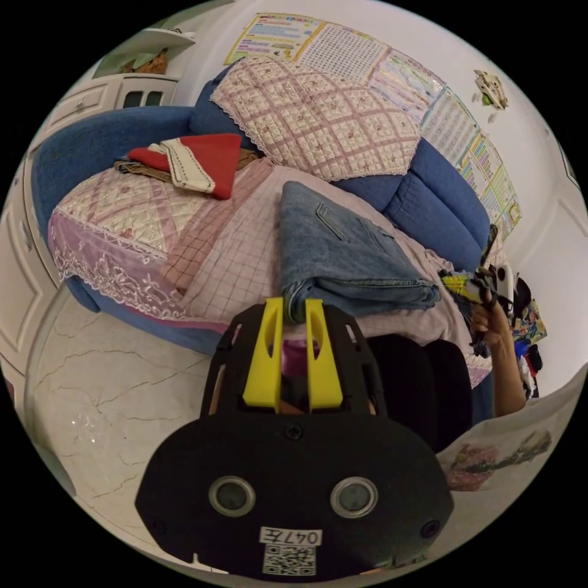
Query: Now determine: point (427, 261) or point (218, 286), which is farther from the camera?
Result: Point (427, 261).
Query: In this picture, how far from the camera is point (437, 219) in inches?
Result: Approx. 25.9 inches.
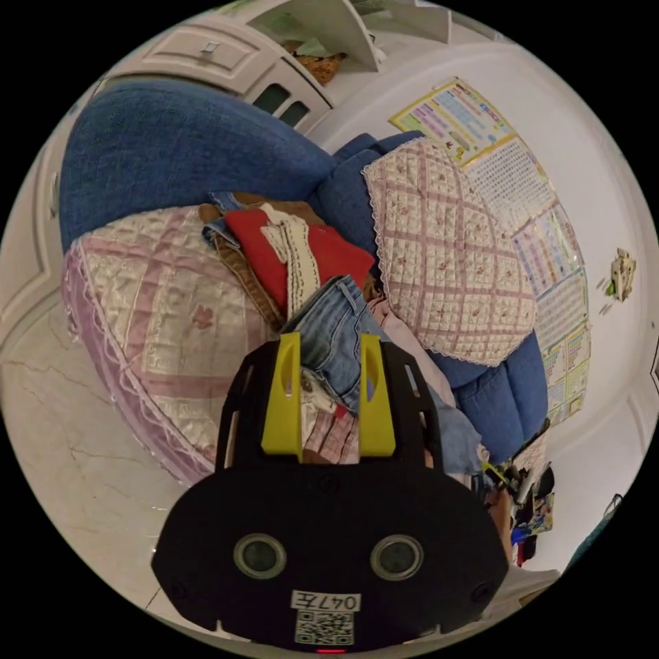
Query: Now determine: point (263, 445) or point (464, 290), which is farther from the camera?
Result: Point (464, 290).
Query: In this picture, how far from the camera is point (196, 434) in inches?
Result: Approx. 5.8 inches.
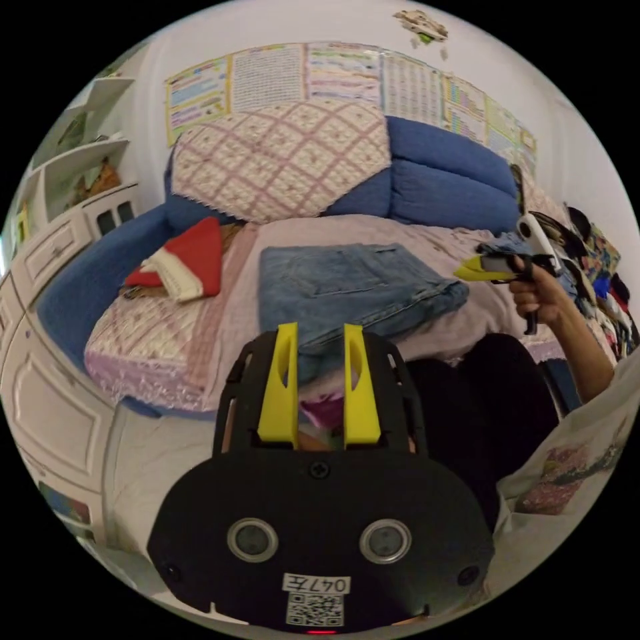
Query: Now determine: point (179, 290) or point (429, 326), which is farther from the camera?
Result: Point (179, 290).
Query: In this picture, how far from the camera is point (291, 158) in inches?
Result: Approx. 20.0 inches.
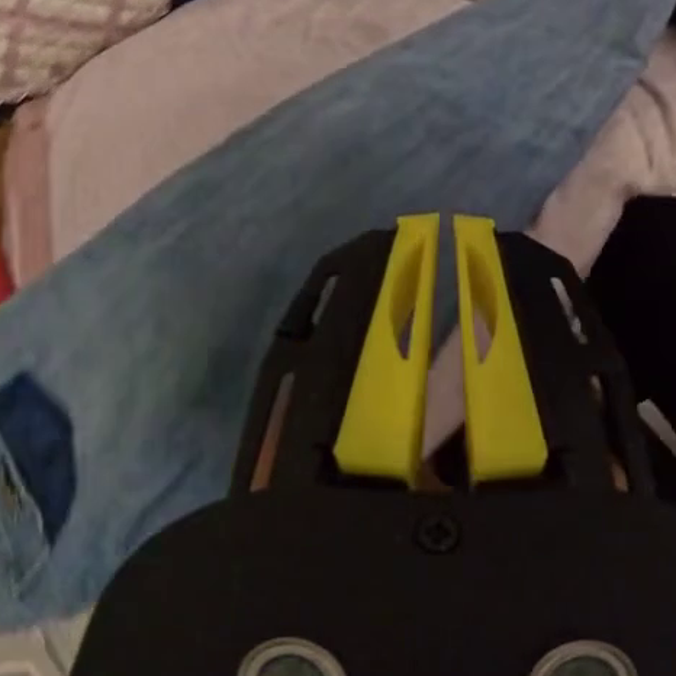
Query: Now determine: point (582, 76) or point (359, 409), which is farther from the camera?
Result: Point (582, 76).
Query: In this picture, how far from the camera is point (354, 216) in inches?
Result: Approx. 12.0 inches.
